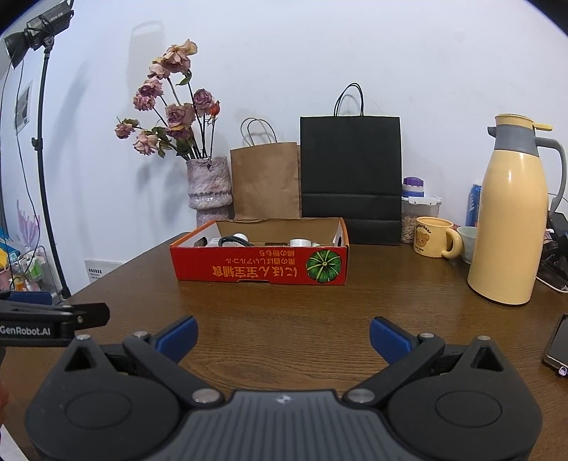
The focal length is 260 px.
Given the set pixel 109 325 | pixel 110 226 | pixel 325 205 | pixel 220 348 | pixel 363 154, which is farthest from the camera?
pixel 110 226

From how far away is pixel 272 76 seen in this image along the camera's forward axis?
660mm

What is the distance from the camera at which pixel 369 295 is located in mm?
410

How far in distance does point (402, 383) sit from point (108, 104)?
1.289 meters

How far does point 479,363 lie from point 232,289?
1.367ft

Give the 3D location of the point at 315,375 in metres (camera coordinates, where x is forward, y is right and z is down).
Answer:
(0.255, 0.031, 0.125)

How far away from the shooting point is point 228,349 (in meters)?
0.301

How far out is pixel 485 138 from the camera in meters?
0.567

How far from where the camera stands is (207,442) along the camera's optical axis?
0.130ft

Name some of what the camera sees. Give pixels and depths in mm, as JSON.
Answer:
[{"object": "yellow thermos", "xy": [511, 227], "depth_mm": 293}, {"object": "mug", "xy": [435, 237], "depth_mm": 528}]

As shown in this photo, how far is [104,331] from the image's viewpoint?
32.3 centimetres

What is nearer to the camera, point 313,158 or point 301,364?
point 301,364

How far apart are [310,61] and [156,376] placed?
831 mm

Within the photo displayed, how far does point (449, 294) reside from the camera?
0.384m

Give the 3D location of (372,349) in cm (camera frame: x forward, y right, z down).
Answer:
(28.5, 10.3, 11.1)

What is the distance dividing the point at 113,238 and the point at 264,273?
952mm

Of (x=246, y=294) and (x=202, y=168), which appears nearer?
(x=246, y=294)

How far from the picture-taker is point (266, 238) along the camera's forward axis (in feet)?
2.223
